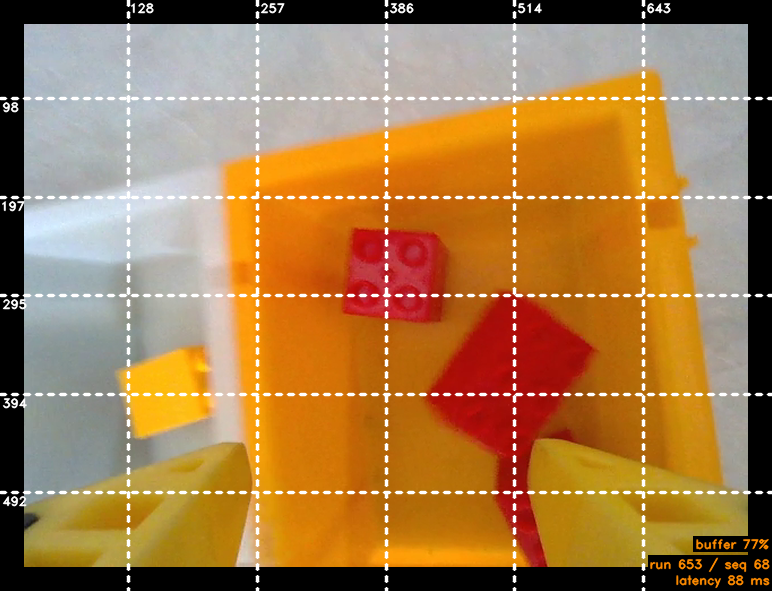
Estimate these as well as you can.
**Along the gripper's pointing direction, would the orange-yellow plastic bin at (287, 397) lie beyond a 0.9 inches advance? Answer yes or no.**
yes

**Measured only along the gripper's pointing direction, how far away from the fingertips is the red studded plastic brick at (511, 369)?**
2.0 inches

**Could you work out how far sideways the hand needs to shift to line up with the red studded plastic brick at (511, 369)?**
1.6 inches to the right

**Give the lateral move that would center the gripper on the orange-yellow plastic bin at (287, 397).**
1.3 inches to the left

